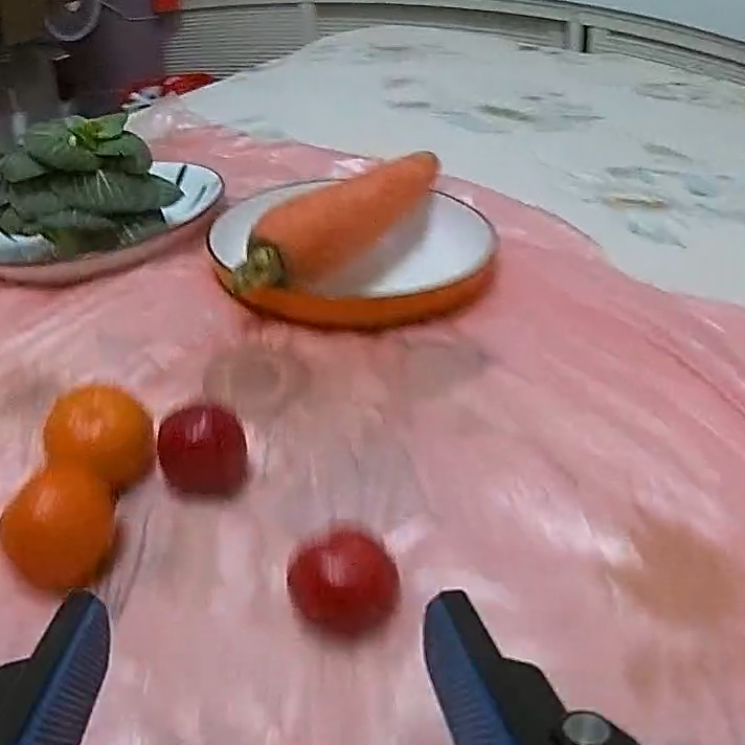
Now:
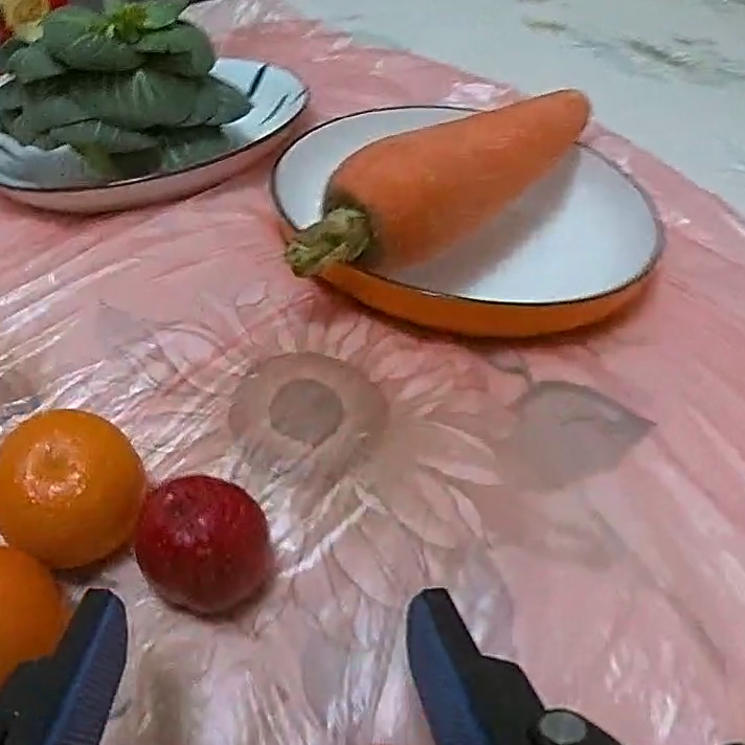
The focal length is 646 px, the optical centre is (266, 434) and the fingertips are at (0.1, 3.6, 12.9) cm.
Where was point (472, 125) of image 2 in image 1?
[350, 185]
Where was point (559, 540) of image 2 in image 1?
[446, 431]
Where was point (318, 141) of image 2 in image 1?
[236, 214]
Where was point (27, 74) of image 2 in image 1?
[14, 176]
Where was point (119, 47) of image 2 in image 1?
[86, 152]
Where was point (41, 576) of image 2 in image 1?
[93, 484]
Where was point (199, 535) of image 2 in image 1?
[203, 432]
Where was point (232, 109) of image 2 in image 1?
[168, 197]
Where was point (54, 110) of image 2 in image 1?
[38, 202]
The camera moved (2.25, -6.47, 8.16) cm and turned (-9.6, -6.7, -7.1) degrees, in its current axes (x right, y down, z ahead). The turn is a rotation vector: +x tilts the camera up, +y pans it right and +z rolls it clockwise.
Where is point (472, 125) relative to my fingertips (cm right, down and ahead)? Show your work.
Same point in image 1: (350, 185)
Lens distortion: too large to triangulate
Estimated depth ≈ 23.8 cm
Right of the camera ≈ 8.6 cm
Down from the camera ≈ -13.0 cm
Offset = (right, down, depth) − fingertips = (8.6, -13.0, 23.8) − (0.1, 3.6, 12.9) = (8.5, -16.6, 10.9) cm
Between the fingers? no
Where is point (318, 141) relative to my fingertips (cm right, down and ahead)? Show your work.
Same point in image 1: (236, 214)
Lens distortion: too large to triangulate
Estimated depth ≈ 28.7 cm
Right of the camera ≈ 2.5 cm
Down from the camera ≈ -14.1 cm
Offset = (right, down, depth) − fingertips = (2.5, -14.1, 28.7) − (0.1, 3.6, 12.9) = (2.4, -17.7, 15.8) cm
Between the fingers? no
